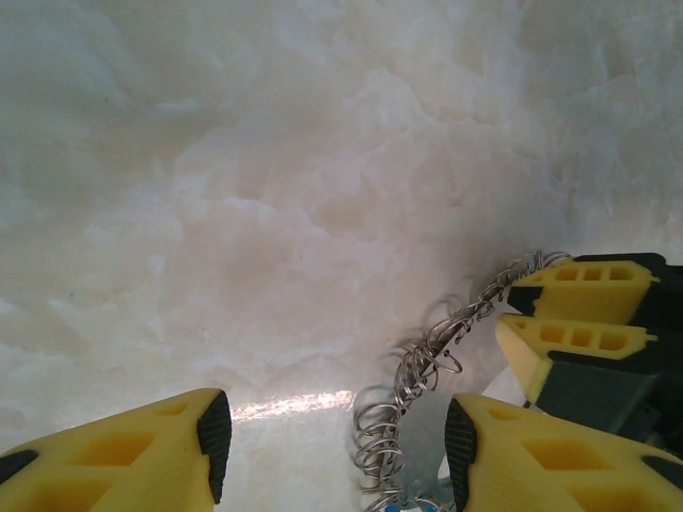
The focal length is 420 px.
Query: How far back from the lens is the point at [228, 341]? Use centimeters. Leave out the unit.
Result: 17
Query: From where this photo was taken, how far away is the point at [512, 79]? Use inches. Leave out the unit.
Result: 9
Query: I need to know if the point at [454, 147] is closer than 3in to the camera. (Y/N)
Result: N
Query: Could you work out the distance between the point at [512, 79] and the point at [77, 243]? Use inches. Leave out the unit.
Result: 9
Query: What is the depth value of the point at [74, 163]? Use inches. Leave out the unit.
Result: 5
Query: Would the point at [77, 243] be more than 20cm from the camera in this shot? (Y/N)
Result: N
